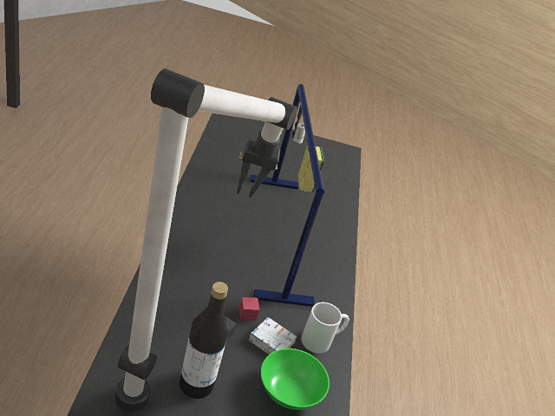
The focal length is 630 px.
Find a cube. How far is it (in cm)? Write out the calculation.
Pixel: (249, 308)
Opposite edges: (249, 297), (249, 320)
Size in pixels = 320 - 297 = 23 px
Actual size ≈ 5.5 cm
Distance = focal length × actual size / size in pixels = 630 × 5.5 / 23 = 150.7 cm
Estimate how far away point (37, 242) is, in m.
2.87
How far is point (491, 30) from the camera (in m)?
4.46
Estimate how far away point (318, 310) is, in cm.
153.1
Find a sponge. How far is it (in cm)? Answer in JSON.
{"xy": [307, 171], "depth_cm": 160.4}
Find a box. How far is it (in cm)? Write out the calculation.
Pixel: (271, 336)
Opposite edges: (257, 328), (286, 347)
Size in pixels = √((286 - 257)² + (347 - 328)²) = 35 px
Actual size ≈ 8.3 cm
Distance = focal length × actual size / size in pixels = 630 × 8.3 / 35 = 149.4 cm
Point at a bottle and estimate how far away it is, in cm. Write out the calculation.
Pixel: (205, 347)
Opposite edges: (189, 336), (224, 343)
Size in pixels = √((224 - 189)² + (343 - 336)²) = 36 px
Actual size ≈ 7.3 cm
Distance = focal length × actual size / size in pixels = 630 × 7.3 / 36 = 127.8 cm
